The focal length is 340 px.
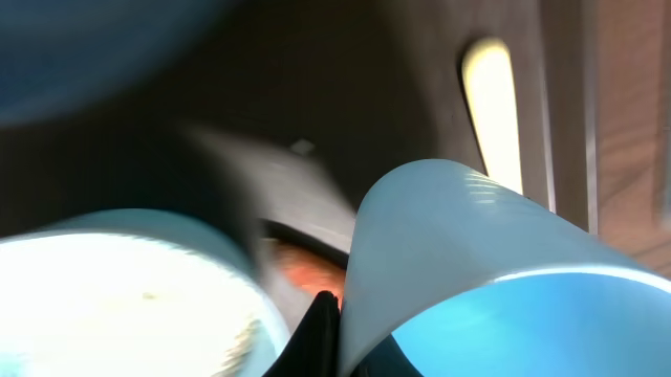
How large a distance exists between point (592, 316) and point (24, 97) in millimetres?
195

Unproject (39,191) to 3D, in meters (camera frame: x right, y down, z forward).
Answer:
(-0.114, 0.001, 0.128)

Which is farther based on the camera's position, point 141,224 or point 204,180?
point 204,180

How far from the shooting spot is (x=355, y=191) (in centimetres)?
15.7

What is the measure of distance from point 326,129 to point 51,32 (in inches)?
3.96

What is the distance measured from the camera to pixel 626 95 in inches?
6.92

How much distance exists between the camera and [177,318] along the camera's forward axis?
147 millimetres

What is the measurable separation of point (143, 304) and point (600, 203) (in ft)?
0.803

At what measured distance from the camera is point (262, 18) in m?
0.126

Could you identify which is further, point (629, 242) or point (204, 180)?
point (629, 242)

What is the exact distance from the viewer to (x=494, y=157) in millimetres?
160

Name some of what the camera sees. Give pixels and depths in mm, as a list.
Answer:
- light blue cup [460,261]: 71 mm

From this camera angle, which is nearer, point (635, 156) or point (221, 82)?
point (221, 82)

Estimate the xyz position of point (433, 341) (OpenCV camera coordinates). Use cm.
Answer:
(3.2, 5.2, 11.5)

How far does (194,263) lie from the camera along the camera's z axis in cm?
10.0

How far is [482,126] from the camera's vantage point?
6.07 inches

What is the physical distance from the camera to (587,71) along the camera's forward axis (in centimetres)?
16.7

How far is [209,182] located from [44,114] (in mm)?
61
